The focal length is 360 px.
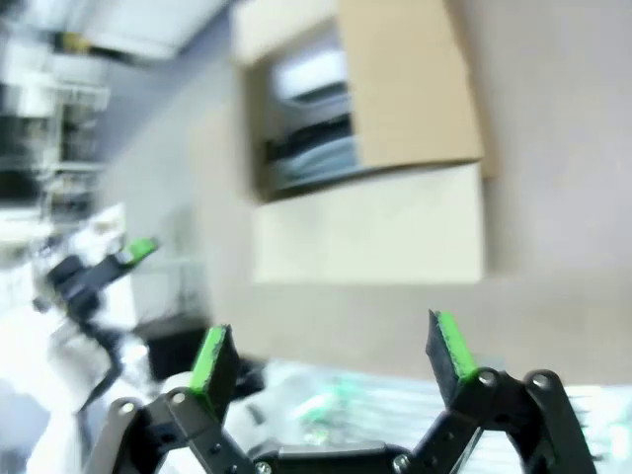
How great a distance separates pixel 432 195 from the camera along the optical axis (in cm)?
37.5

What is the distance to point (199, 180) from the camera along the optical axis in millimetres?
869

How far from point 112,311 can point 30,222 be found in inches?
144.41

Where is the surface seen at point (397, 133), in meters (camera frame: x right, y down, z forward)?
(0.093, -0.127, 0.393)

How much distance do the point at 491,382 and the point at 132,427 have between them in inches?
4.22

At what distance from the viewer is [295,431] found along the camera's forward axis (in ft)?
2.495

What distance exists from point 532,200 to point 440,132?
15.2cm

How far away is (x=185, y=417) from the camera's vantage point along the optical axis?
0.091 metres

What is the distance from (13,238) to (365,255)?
5.205 m

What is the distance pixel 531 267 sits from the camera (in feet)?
1.293

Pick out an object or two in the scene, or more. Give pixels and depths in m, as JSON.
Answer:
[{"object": "box", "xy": [404, 89], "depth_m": 0.378}]

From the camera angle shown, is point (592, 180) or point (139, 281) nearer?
point (592, 180)

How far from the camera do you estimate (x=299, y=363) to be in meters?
0.677

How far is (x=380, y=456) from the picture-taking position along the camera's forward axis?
0.077 meters

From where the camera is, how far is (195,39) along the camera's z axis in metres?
2.363

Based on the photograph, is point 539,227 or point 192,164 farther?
point 192,164

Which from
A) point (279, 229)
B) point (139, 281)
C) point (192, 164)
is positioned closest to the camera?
point (279, 229)

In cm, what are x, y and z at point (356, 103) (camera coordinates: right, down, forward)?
(5.0, -17.5, 42.0)
